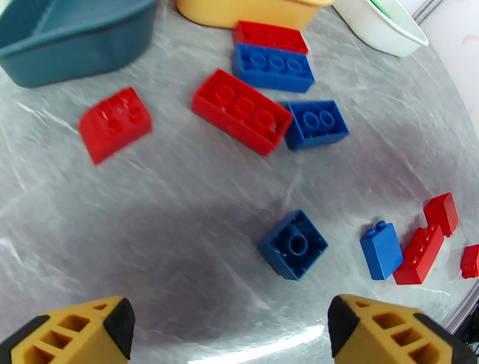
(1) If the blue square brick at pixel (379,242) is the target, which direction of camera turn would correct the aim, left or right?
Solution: right
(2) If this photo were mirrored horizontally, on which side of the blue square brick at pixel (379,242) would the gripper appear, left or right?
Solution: right
